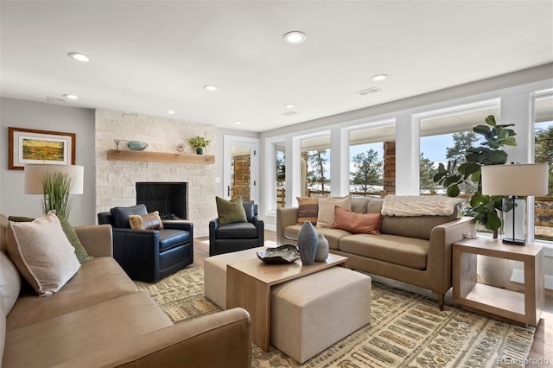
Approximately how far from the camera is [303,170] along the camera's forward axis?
5.85 metres

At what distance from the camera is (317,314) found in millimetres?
1730

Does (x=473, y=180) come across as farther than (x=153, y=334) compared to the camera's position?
Yes

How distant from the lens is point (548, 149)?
2.95 meters

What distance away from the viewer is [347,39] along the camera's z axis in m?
2.29

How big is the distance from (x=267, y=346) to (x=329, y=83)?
9.11ft

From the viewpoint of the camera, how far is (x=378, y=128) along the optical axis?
4535mm

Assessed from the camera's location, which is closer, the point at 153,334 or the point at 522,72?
the point at 153,334

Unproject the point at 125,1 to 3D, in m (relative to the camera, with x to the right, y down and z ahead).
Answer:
(-0.98, -1.18, 1.80)

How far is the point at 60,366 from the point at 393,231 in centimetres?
322

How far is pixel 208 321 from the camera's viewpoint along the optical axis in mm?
919

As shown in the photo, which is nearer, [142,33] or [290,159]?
[142,33]

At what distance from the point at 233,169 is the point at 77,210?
291 centimetres

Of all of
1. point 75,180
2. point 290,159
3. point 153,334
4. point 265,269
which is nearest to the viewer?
point 153,334

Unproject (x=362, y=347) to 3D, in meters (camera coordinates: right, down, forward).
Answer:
(0.57, 1.08, 1.83)

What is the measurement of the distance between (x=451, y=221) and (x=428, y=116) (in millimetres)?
1667

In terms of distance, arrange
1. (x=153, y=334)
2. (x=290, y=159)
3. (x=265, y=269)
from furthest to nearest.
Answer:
(x=290, y=159)
(x=265, y=269)
(x=153, y=334)

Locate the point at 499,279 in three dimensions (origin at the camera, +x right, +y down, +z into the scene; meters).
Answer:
(2.17, 0.93, 2.70)

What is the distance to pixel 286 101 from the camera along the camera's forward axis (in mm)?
4035

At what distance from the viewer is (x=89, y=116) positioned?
446 cm

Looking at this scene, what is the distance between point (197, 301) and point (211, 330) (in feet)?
5.93

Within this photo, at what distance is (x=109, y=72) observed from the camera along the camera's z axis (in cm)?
295

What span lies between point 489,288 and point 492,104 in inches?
83.5
